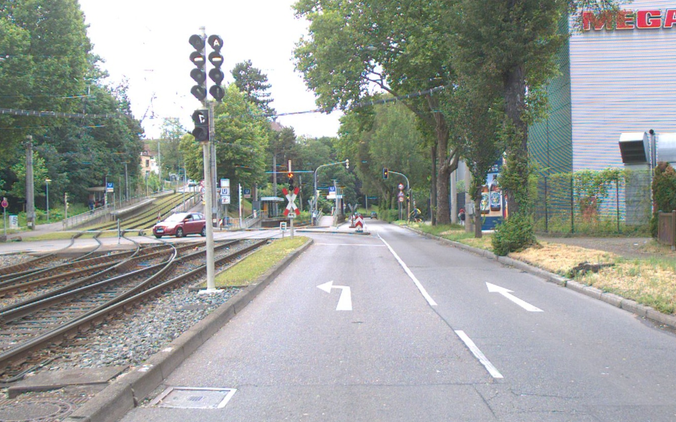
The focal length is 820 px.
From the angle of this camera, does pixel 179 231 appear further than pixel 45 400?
Yes

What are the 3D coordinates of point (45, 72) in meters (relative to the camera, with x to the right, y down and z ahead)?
(-18.77, -8.50, 52.91)

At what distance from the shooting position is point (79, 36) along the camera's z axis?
58.6 m

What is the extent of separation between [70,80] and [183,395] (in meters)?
53.0

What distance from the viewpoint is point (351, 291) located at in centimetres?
1548

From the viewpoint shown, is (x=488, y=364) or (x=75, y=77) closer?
(x=488, y=364)

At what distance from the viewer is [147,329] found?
1068 centimetres

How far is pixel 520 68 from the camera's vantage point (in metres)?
24.8

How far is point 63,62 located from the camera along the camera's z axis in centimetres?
5425

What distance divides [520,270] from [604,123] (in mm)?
26421

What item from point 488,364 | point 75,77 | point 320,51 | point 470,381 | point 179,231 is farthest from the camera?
point 75,77

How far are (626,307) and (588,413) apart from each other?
7301 mm

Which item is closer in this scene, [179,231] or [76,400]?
[76,400]

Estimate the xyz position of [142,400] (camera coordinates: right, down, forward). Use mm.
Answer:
(-1554, 1434, 6521)

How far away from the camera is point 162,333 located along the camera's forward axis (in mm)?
9911

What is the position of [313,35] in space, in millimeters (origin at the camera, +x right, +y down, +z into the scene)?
(-1313, -9095, 44468)

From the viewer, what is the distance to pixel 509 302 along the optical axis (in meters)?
13.8

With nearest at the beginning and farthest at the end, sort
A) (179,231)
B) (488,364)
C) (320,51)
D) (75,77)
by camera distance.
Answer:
(488,364)
(320,51)
(179,231)
(75,77)

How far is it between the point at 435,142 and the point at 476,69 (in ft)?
93.2

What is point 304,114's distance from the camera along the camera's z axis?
4067 cm

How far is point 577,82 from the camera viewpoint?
44501 millimetres

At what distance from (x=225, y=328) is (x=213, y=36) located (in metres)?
5.89

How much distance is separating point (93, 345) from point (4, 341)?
4.78 ft
